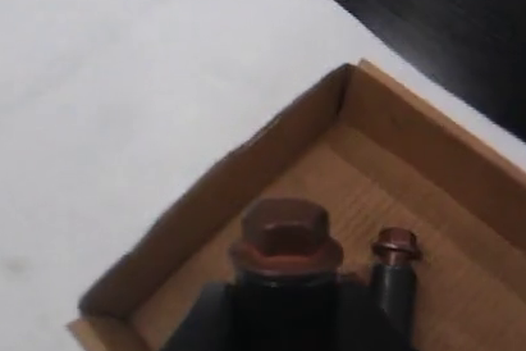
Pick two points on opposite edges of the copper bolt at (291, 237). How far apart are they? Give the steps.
True size ≈ 1.5 cm
Edge pixels: (242, 237), (330, 237)
Size in pixels = 330 − 242 = 88 px
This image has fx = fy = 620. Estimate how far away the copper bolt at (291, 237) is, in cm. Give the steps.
Distance = focal length × true size ÷ size in pixels = 620 × 1.5 ÷ 88 = 10.6 cm
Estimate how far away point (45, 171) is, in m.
0.279
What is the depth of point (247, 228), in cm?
10.9
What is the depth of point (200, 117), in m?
0.294
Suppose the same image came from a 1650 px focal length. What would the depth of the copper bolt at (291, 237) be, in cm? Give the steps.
Distance = focal length × true size ÷ size in pixels = 1650 × 1.5 ÷ 88 = 28.1 cm
